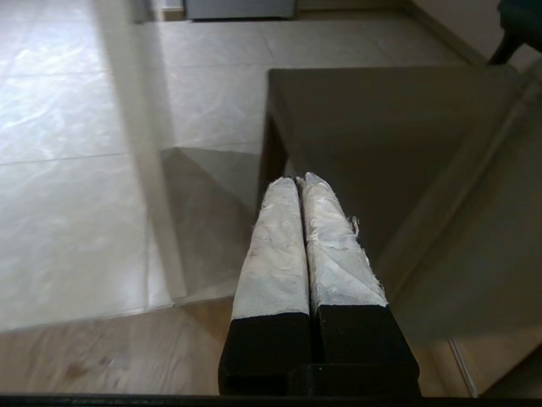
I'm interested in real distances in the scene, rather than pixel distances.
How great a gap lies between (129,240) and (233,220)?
30.1 cm

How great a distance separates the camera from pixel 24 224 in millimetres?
1029

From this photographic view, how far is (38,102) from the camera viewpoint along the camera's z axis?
1.459m

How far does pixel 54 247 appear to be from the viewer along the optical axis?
98.2 centimetres

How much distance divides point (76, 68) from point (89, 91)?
0.230 meters

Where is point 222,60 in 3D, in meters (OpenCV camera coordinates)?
(-0.241, -0.706, 1.802)

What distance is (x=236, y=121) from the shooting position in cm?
144.8

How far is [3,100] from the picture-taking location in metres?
1.449

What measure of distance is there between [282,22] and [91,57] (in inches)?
42.82

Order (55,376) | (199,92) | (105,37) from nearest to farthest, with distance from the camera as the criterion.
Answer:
(105,37) → (55,376) → (199,92)

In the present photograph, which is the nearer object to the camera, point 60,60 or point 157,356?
point 157,356

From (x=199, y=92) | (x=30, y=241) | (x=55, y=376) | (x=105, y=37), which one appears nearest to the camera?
(x=105, y=37)

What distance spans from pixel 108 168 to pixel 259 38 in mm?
1208

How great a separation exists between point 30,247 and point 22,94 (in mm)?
856

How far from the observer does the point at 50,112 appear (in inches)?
55.70

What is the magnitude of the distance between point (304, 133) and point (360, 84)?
0.478 feet

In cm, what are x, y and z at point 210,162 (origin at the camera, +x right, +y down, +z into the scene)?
(-21.0, -14.2, 126.7)

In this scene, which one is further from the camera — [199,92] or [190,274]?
[199,92]

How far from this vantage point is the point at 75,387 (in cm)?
75.4

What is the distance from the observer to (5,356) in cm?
78.5

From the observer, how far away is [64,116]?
1.397 m

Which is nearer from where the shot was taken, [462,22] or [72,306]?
[72,306]

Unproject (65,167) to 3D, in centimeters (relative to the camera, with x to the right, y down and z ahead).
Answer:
(-68.8, -12.0, 120.4)
